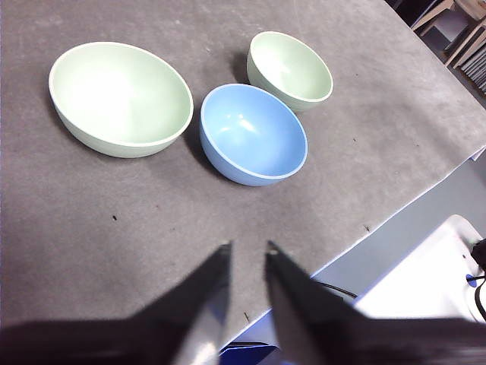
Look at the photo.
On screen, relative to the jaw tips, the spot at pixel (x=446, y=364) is lower.
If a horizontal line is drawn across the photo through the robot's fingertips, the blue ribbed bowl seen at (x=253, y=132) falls above it.
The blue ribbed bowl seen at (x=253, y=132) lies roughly 34.3cm from the fingertips.
